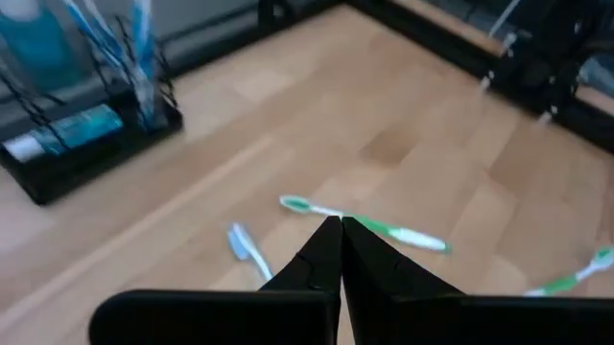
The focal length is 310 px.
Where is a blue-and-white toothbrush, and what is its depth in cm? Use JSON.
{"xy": [244, 247], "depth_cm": 28.7}
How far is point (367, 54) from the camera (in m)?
0.522
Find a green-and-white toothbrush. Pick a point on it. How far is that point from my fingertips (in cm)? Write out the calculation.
Where the fingertips would meet: at (338, 229), depth ≈ 11.0 cm
Green-and-white toothbrush: at (408, 236), depth ≈ 32.5 cm
Ahead = object depth − fingertip depth = 32.5 − 11.0 = 21.5 cm
Right of the fingertips ≈ 9.3 cm
Down from the fingertips ≈ 4.5 cm
Distance = √(ahead² + right² + down²) = √(21.5² + 9.3² + 4.5²) = 23.9 cm
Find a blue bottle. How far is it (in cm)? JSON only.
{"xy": [31, 29], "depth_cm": 22.8}
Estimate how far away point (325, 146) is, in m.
0.382
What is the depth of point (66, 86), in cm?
27.5
